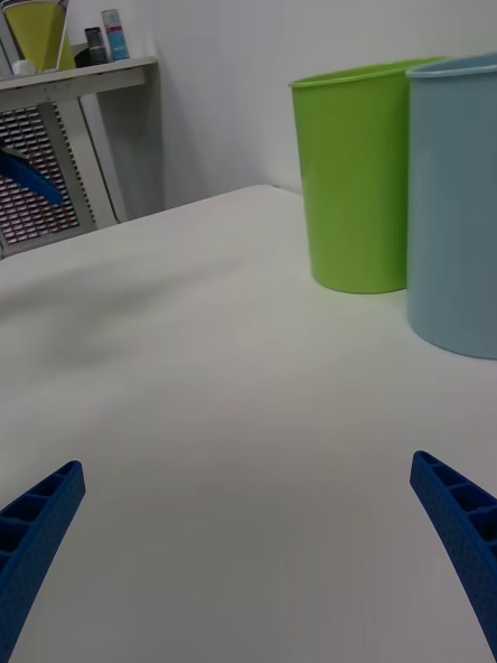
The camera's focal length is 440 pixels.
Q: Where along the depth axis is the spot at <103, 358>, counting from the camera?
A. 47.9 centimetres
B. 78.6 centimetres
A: A
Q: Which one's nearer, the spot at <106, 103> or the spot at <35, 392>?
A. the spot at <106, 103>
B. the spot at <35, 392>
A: B
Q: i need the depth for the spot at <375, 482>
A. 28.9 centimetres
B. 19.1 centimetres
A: A
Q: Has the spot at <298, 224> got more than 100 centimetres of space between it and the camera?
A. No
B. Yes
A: A
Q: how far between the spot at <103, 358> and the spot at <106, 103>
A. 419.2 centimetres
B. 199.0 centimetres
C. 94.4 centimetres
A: B
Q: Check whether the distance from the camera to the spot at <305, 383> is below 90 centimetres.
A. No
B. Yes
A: B
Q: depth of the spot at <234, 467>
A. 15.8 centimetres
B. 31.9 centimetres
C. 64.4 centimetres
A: B
